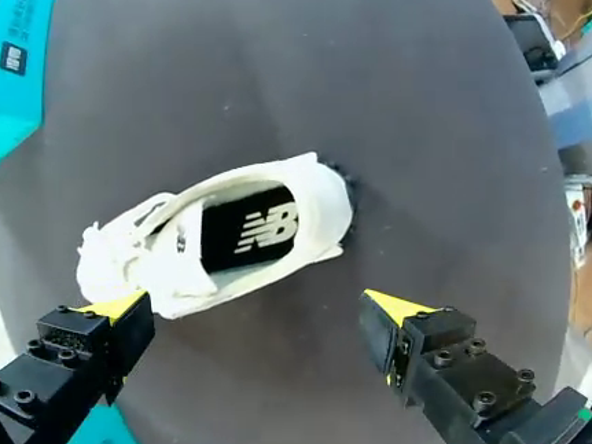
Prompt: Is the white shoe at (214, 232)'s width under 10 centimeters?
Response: Yes

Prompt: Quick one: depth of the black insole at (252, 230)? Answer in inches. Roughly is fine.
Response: 9 inches

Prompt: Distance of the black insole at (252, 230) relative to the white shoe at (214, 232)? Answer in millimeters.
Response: 32 millimeters

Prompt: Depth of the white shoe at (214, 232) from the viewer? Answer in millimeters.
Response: 238 millimeters

